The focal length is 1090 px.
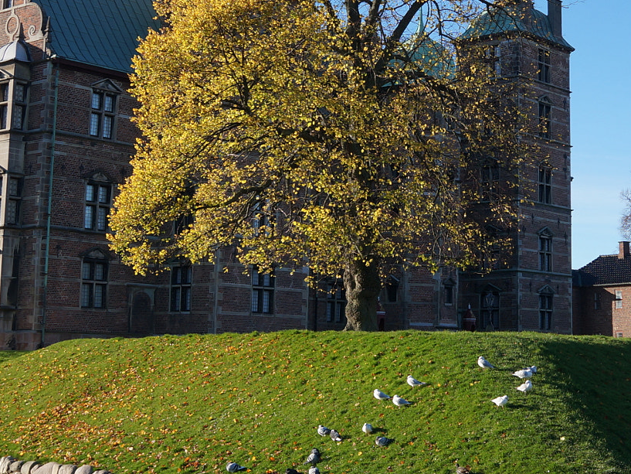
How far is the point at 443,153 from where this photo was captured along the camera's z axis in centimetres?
2948

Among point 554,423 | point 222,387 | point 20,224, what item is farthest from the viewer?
point 20,224

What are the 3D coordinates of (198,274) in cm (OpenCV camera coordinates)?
(-498, 159, 4867)

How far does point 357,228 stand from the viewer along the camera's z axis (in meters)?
27.7

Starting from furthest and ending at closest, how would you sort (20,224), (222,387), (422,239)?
(20,224) > (422,239) > (222,387)

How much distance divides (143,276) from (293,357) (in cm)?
2332

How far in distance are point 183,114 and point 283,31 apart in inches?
138

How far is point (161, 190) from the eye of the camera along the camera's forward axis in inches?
1142

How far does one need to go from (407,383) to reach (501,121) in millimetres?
9363

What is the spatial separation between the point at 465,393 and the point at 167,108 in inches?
483

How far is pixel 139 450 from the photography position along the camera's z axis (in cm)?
2433

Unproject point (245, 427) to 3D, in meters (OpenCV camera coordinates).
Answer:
(-1.38, 3.90, 23.18)

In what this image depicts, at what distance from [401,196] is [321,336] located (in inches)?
160

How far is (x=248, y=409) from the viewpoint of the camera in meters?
24.1

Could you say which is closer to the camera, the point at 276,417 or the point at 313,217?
the point at 276,417

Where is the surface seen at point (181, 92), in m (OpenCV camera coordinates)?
(-3.54, -3.86, 29.46)

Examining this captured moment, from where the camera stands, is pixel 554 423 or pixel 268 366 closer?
pixel 554 423

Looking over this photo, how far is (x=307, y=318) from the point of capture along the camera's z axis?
52348mm

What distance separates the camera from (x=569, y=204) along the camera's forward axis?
62715mm

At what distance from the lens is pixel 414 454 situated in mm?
19720

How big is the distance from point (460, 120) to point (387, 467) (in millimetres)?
12504

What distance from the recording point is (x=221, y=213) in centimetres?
2983

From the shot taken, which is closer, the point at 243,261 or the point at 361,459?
the point at 361,459
